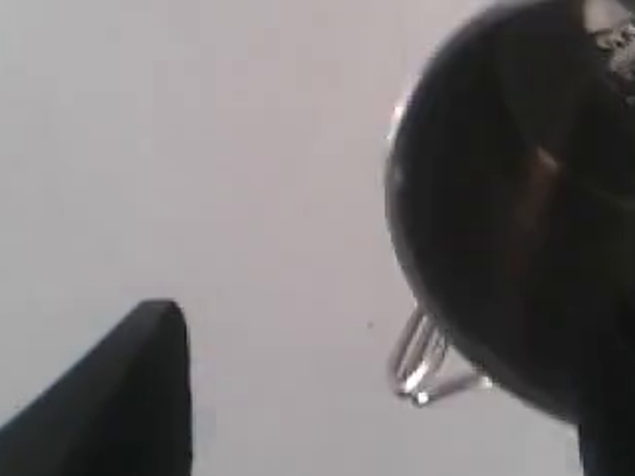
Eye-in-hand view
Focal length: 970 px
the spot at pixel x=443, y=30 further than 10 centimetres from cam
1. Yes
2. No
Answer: 1
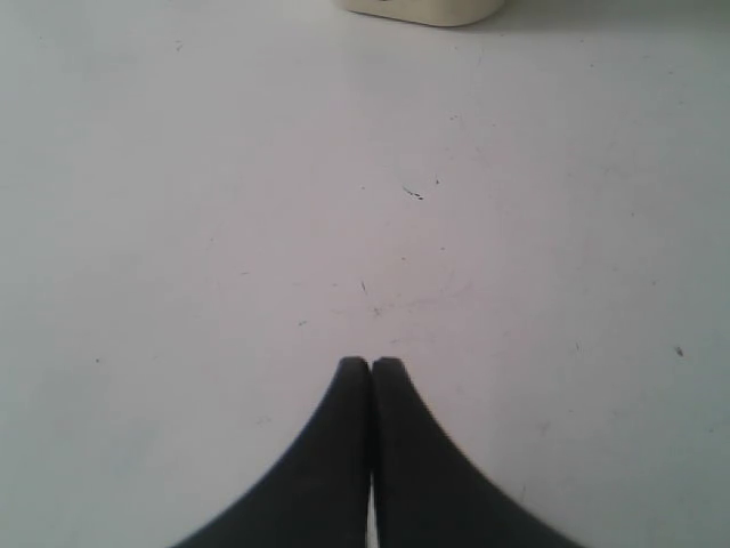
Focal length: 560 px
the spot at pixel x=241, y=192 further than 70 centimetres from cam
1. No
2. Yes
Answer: 1
